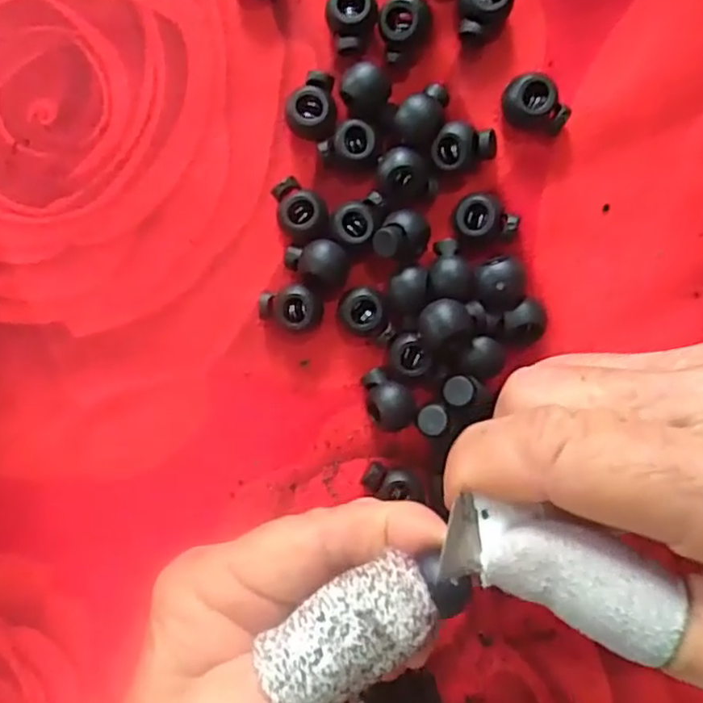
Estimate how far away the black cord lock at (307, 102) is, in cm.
19.3
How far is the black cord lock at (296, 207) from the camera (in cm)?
19.5
